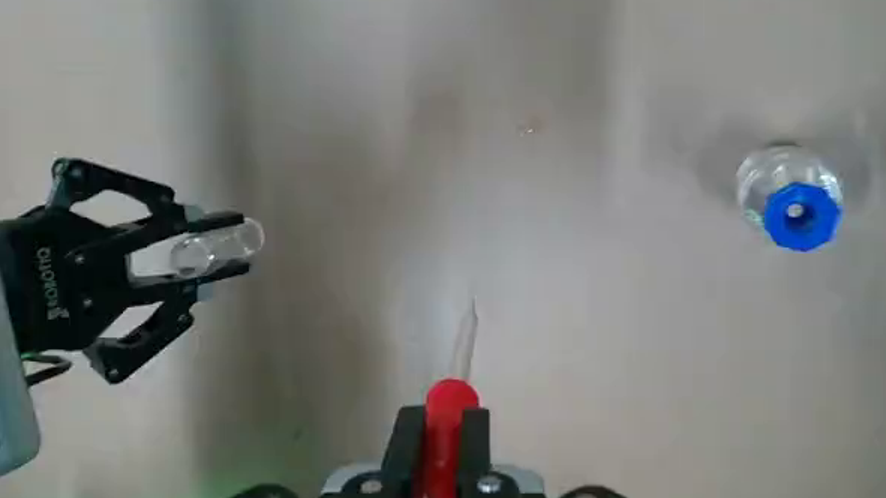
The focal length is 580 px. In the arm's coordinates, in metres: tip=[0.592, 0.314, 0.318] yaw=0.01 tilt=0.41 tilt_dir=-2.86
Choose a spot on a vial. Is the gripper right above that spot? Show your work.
Vial: pixel (207, 245)
Where the gripper would land: (627, 218)
Error right in the image ≈ -0.240 m
Error up in the image ≈ -0.002 m
Image right, in the arm's axes = (cos(yaw), sin(yaw)) = (cos(0.01), sin(0.01)) = (1.000, 0.010)
Image up, in the arm's axes = (-sin(yaw), cos(yaw)) = (-0.010, 1.000)
Move = error right × image right + error up × image up = -0.240 × (1.000, 0.010) + (-0.002) × (-0.010, 1.000) = (-0.240, -0.004) m
Goal = tip + move = (0.592, 0.314) + (-0.240, -0.004) = (0.352, 0.310) m
Distance to move = √((-0.240)² + (-0.004)²) = 0.240 m
Lined up (within 0.02 m)? 0.240 ≥ 0.02, so no
